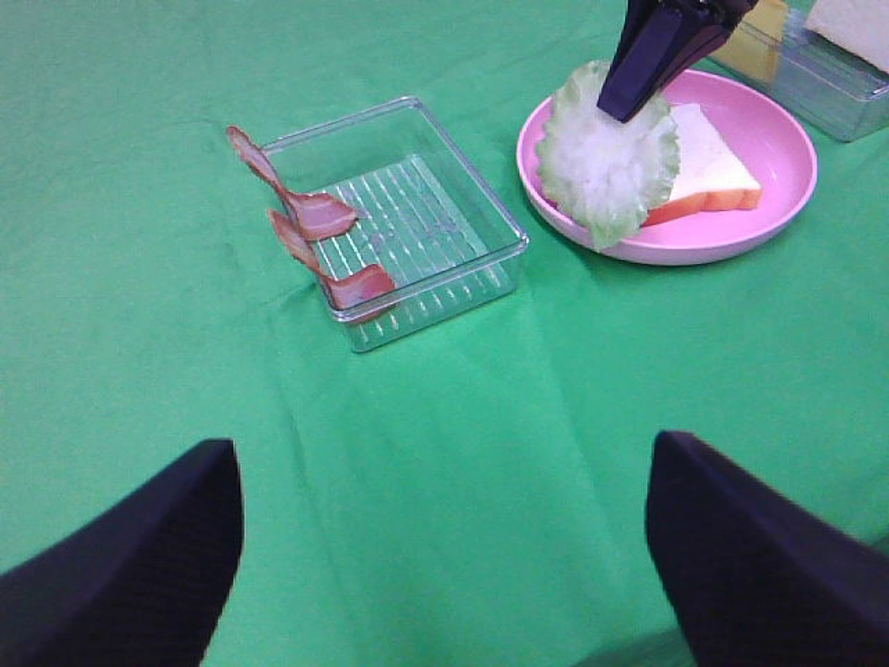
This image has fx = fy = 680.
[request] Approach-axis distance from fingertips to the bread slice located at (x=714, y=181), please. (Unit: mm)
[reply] Approx. 380 mm.
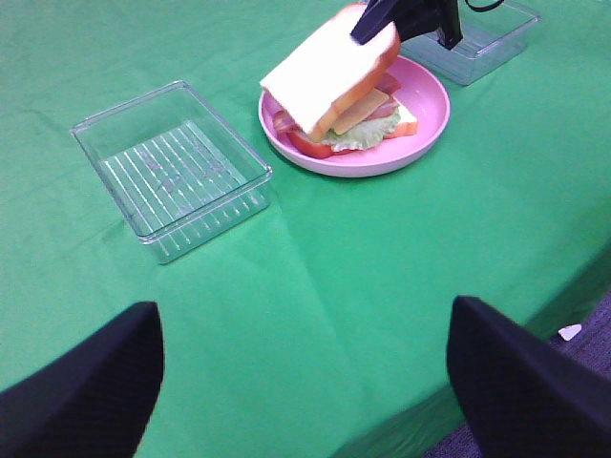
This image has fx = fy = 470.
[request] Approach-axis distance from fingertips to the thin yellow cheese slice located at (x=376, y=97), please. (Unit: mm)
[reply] Approx. 415 mm.
